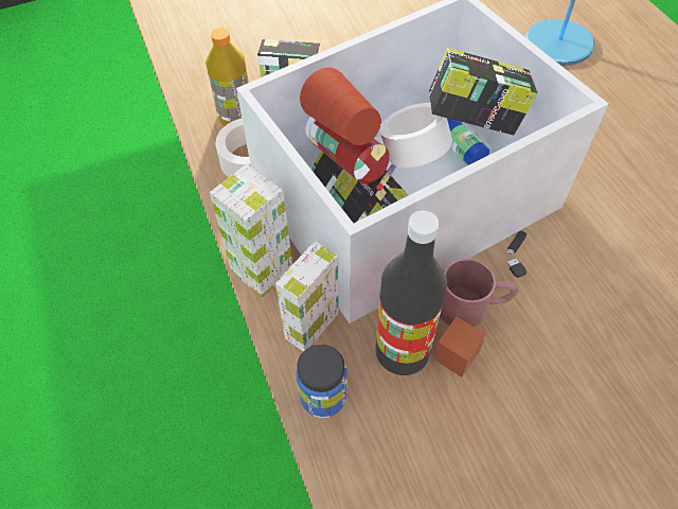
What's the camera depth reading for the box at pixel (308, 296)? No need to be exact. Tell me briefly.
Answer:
Maybe 32 inches.
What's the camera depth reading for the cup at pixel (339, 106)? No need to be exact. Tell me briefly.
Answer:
Maybe 34 inches.
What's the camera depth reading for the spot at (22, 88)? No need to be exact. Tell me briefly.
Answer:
Maybe 83 inches.
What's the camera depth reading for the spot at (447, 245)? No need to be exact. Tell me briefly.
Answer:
Maybe 36 inches.
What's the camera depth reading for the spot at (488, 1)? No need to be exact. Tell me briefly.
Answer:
Maybe 53 inches.
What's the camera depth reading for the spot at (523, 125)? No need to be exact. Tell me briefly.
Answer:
Maybe 40 inches.
